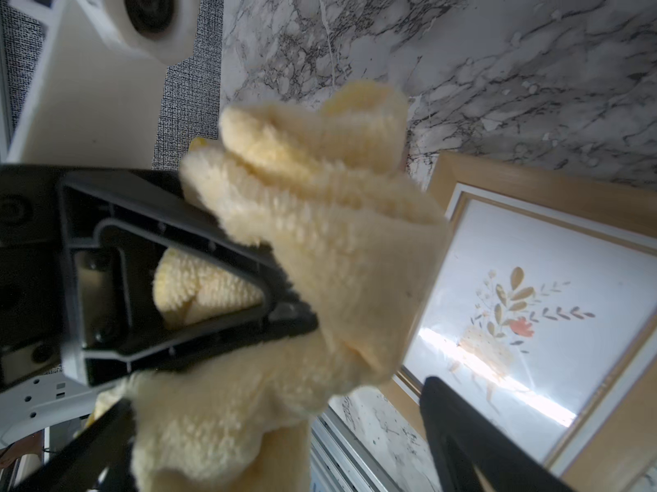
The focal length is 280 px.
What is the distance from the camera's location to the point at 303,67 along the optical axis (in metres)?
0.365

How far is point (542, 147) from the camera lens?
0.603 ft

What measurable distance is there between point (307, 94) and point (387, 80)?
13.1 cm

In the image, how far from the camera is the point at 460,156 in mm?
213

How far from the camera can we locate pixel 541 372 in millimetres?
181

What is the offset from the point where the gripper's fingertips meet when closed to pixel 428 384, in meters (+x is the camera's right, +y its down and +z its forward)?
(0.045, -0.005, 0.005)

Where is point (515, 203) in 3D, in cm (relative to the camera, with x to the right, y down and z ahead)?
(11.3, -2.5, 18.6)

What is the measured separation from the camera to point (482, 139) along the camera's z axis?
20.7 cm

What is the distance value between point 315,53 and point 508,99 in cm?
24.2

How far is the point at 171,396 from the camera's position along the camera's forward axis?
7.4 cm

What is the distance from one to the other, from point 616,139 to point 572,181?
2.4 centimetres

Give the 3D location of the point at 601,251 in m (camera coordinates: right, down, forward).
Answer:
(0.136, 0.003, 0.159)

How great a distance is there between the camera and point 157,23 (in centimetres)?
7.9

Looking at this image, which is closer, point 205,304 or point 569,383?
point 205,304

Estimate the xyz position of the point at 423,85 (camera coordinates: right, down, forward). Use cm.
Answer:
(7.7, -12.3, 23.7)

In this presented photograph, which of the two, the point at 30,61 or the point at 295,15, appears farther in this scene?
the point at 30,61

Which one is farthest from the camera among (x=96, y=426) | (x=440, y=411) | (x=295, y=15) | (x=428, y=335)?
(x=295, y=15)

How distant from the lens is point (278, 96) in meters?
0.416

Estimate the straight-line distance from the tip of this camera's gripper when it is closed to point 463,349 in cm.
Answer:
16.0

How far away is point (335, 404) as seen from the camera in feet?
1.135

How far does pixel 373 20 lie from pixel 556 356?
0.962ft

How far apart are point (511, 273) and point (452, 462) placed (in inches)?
5.20

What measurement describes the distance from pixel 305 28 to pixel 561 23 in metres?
0.291

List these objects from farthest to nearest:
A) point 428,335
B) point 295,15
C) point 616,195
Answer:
1. point 295,15
2. point 428,335
3. point 616,195

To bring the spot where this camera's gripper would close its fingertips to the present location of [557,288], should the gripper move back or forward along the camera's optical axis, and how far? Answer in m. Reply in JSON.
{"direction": "forward", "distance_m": 0.077}

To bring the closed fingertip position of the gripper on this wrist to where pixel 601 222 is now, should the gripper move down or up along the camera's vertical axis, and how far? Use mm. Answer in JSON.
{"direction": "up", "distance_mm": 61}

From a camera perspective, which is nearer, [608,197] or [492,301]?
[608,197]
